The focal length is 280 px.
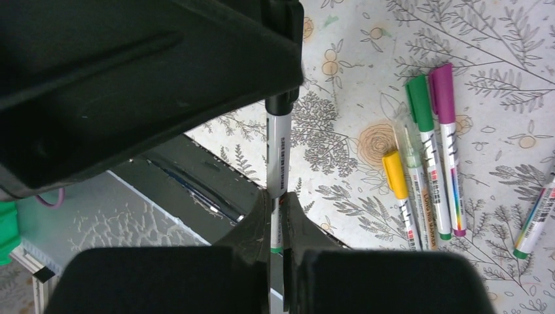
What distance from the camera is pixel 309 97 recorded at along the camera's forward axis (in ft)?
0.800

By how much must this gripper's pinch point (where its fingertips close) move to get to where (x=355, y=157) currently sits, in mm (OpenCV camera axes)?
(67, -20, 101)

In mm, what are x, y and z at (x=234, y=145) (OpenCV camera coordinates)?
(-47, -15, 293)

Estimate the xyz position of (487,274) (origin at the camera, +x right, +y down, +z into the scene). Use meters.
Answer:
(0.184, 0.101, 0.248)

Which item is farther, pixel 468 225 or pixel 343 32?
pixel 468 225

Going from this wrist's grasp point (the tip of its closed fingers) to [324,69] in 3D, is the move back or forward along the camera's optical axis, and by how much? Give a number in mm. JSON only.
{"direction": "forward", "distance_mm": 80}

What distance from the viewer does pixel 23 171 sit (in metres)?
0.068

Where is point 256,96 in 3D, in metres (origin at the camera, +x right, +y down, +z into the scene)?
(-0.007, -0.018, 0.082)

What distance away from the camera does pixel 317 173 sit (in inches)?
10.63

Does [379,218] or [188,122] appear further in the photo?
[379,218]

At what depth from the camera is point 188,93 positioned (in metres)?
0.077

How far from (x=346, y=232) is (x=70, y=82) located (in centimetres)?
26.3

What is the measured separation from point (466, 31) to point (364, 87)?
0.075 meters

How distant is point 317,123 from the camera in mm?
250

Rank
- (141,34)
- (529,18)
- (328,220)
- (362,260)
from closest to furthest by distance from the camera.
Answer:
(362,260) → (141,34) → (529,18) → (328,220)

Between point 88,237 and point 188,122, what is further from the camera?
point 88,237

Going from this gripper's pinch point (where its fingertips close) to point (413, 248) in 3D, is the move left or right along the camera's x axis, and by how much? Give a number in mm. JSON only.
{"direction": "right", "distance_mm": 17}

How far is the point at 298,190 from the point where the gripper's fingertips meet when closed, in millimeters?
139

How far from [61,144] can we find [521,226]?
0.969ft

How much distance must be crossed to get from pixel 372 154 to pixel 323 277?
0.225 m

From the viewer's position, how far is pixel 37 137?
0.072m

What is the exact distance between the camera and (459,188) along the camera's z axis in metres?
0.227

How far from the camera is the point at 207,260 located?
0.109ft

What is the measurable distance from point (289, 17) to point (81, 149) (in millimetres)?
70

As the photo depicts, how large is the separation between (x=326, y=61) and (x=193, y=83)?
6.80 inches

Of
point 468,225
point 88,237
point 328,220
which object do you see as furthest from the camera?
point 88,237

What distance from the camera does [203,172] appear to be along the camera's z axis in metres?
0.323
